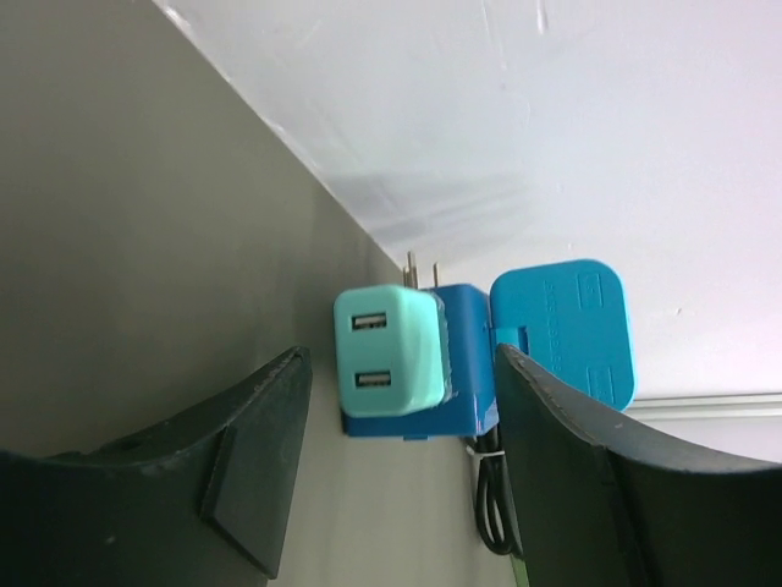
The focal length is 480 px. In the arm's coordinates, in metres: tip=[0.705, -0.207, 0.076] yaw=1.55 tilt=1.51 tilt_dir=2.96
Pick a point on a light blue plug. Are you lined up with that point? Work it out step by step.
Light blue plug: at (386, 324)
Where the gripper would land if lowered vertically: (399, 355)
Gap right in the picture ≈ -0.007 m
Gap up in the picture ≈ 0.008 m
Picture right, in the arm's axes = (cos(yaw), sin(yaw)) = (cos(1.55), sin(1.55)) = (0.021, 1.000)
Picture up, in the arm's axes = (-sin(yaw), cos(yaw)) = (-1.000, 0.021)
Move = gap right × picture right + gap up × picture up = -0.007 × (0.021, 1.000) + 0.008 × (-1.000, 0.021) = (-0.008, -0.007) m
New position = tip + move = (0.705, -0.207) + (-0.008, -0.007) = (0.697, -0.214) m
Distance to move = √((-0.008)² + (-0.007)²) = 0.011 m
Lined up (within 0.02 m)? 0.011 < 0.02, so yes
